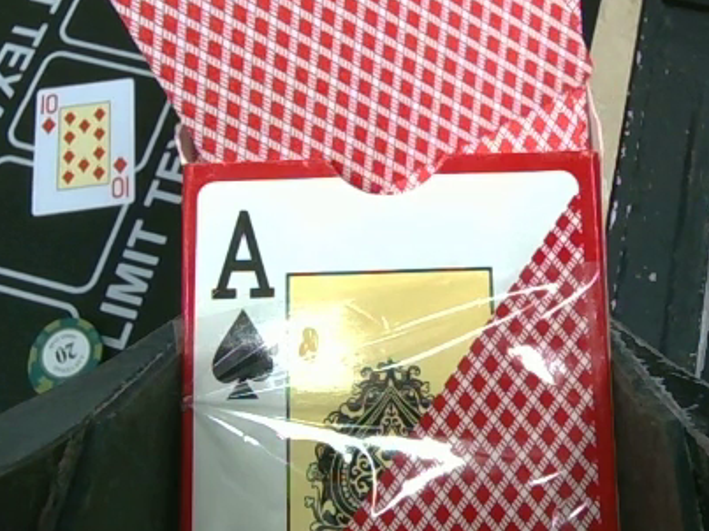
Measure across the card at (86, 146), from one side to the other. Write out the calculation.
Actual size ≈ 6.4 cm
Opposite edges: (34, 146), (134, 146)
Apparent size = 134 - 34 = 100 px
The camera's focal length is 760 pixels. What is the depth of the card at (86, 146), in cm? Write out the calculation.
Distance = focal length * actual size / apparent size = 760 * 6.4 / 100 = 48.6 cm
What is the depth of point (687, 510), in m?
0.086
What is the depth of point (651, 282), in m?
0.446
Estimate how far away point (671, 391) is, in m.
0.099
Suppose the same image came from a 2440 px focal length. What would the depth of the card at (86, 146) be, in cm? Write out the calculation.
Distance = focal length * actual size / apparent size = 2440 * 6.4 / 100 = 156.2 cm
